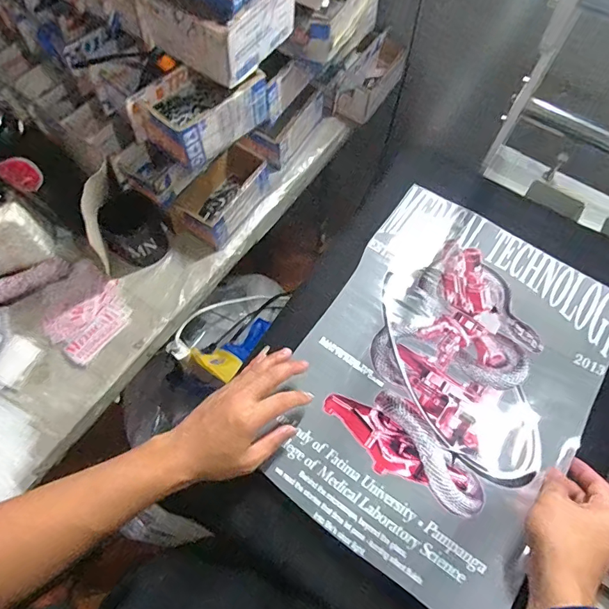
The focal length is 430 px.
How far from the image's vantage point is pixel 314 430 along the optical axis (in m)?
0.497

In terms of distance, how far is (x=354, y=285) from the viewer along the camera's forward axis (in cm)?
56.9

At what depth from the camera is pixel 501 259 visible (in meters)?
0.589

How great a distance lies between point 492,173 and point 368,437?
1.882ft

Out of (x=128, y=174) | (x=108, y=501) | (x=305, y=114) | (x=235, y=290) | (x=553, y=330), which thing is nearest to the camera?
(x=108, y=501)

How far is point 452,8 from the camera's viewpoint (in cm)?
77.1

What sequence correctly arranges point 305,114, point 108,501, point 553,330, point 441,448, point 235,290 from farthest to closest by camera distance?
point 235,290 > point 305,114 > point 553,330 > point 441,448 > point 108,501

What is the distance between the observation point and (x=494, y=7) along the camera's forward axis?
0.746m

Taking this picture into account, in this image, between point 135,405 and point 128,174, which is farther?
point 135,405

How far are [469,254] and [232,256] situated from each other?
1.273ft

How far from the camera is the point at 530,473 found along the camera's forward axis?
45.2 cm

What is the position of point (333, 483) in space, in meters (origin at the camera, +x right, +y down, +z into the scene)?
(0.032, 0.196, 0.472)

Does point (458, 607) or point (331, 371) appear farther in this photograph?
point (331, 371)

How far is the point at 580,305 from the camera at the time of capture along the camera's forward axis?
21.89 inches

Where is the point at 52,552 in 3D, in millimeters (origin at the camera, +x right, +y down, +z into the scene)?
(-207, 204, 354)

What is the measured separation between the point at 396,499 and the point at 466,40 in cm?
80.6

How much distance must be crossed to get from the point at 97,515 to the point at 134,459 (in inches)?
2.09

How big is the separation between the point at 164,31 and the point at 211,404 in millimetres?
461

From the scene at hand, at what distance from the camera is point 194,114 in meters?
0.578

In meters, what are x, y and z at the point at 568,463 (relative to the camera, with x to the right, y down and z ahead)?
(0.274, 0.165, 0.448)

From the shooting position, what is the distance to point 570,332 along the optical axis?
0.539 m

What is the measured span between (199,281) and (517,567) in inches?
22.43

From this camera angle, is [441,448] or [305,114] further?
[305,114]
